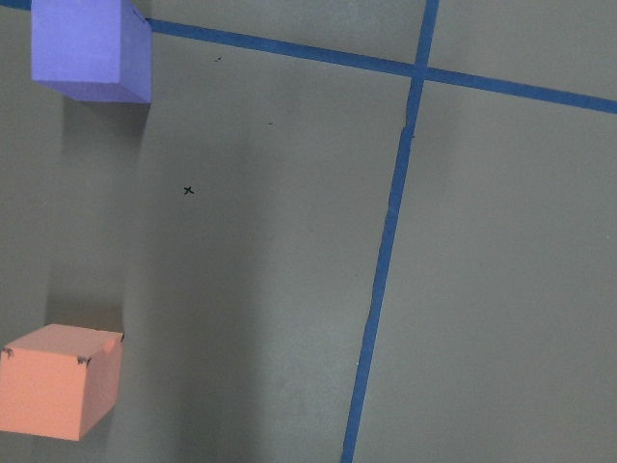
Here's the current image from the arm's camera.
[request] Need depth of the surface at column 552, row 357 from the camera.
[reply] That's 368 millimeters.
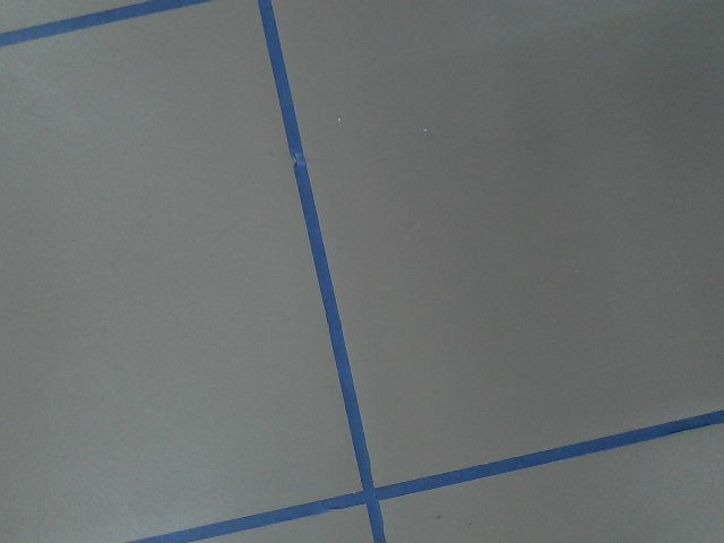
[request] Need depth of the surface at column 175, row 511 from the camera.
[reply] That's 406 millimeters.
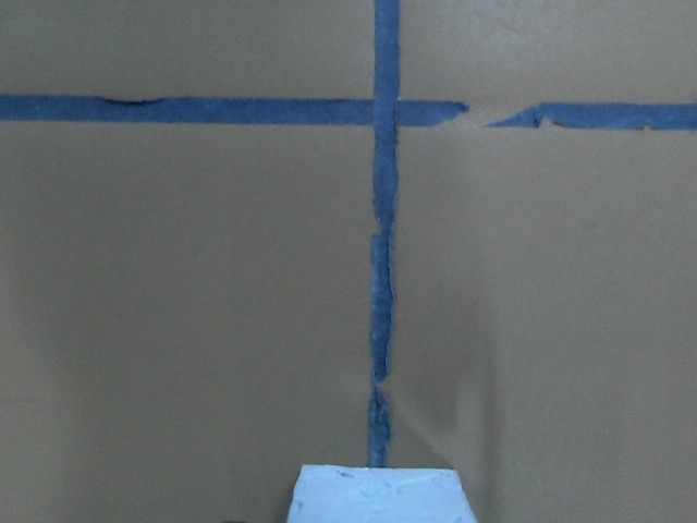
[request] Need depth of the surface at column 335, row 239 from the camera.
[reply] That's 194 millimeters.
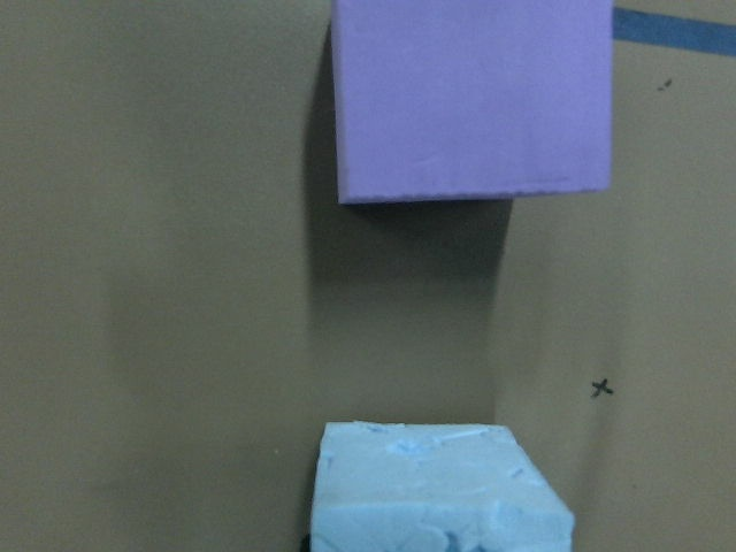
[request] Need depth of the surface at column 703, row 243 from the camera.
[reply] That's 187 millimeters.
